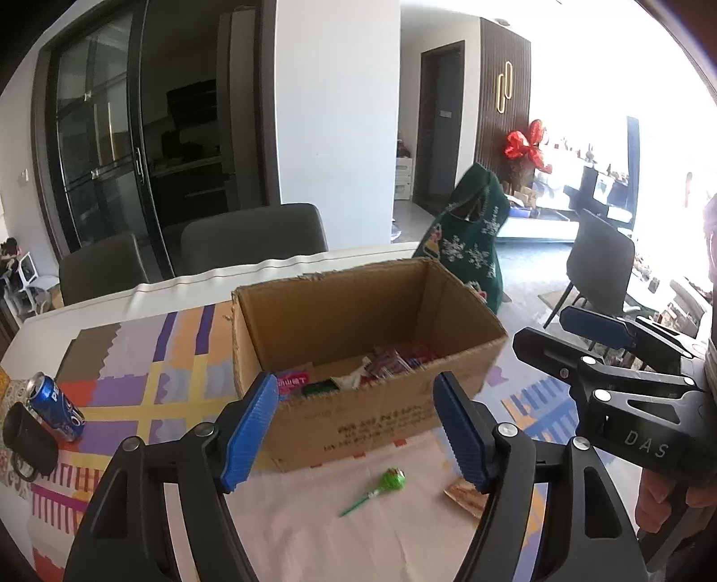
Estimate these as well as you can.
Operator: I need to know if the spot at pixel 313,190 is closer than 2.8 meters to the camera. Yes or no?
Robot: yes
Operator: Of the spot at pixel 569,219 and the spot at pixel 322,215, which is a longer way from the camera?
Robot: the spot at pixel 569,219
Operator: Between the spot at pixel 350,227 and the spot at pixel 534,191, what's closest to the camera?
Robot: the spot at pixel 350,227
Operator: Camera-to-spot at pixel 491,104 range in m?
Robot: around 1.74 meters
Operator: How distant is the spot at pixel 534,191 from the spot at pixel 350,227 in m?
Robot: around 2.04 meters
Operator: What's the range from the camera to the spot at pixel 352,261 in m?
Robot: around 0.63 meters
